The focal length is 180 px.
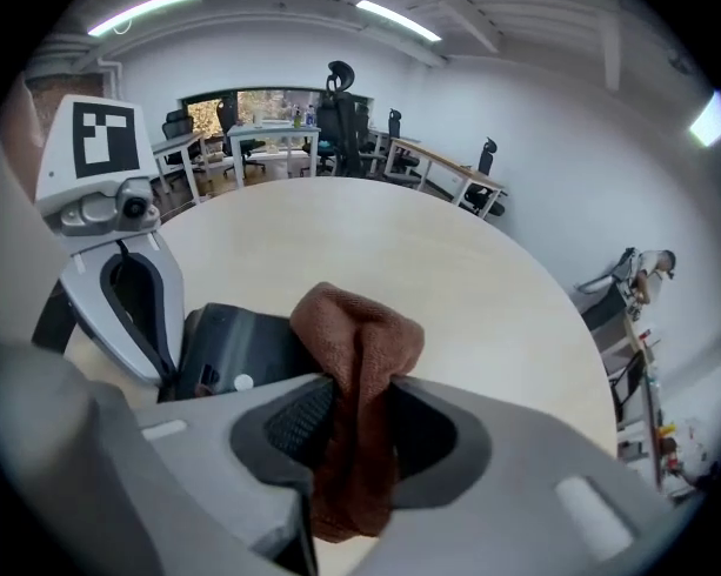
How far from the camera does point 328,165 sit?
7.922 feet

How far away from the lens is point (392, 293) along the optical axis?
20.3 cm

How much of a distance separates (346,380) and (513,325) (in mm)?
267

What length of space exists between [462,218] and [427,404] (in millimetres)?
477

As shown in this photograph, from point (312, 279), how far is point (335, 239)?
3.22 inches

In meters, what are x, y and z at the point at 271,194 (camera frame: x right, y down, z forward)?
(-0.178, -0.186, 0.306)

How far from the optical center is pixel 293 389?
0.07 m

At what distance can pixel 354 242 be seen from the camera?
0.25 meters

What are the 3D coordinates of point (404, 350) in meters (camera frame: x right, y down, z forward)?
(0.024, 0.034, 0.092)

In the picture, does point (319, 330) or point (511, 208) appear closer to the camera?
point (319, 330)

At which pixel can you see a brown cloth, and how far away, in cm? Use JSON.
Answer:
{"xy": [356, 376], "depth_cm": 8.7}

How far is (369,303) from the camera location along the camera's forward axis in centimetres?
10.3

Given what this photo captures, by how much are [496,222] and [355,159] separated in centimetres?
253.8

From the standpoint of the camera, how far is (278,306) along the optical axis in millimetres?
166

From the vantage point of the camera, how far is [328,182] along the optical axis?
38.0cm

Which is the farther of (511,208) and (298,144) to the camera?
(298,144)

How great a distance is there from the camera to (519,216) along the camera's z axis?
1.91 m

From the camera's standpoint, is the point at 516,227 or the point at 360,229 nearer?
the point at 360,229
